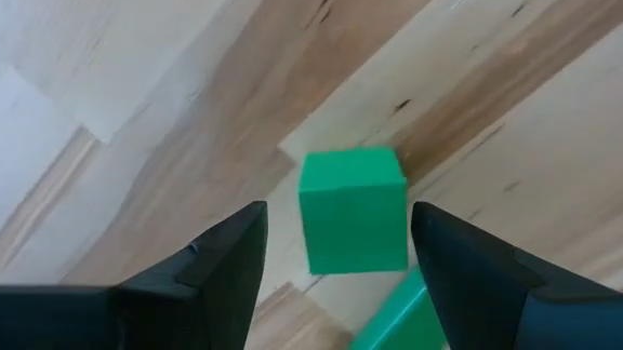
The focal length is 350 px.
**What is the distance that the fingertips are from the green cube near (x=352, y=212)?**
Approximately 0.3 in

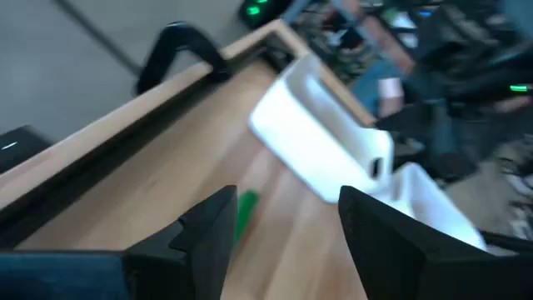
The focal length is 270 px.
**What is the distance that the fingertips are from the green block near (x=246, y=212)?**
Approximately 6.6 in

